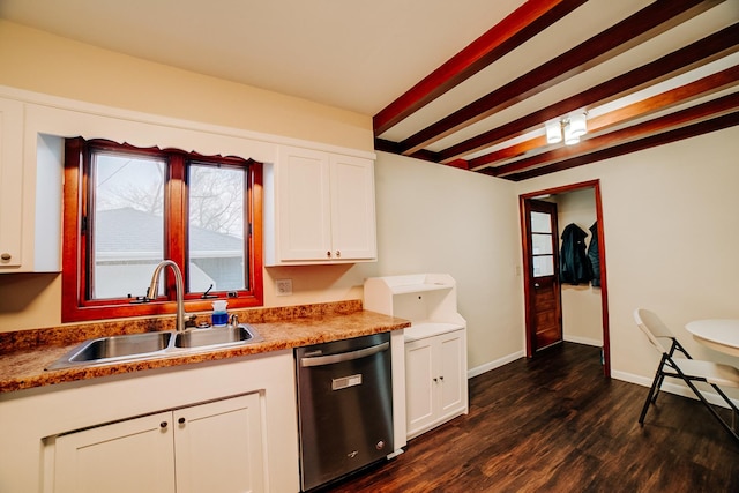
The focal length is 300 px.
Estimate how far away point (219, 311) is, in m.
1.915
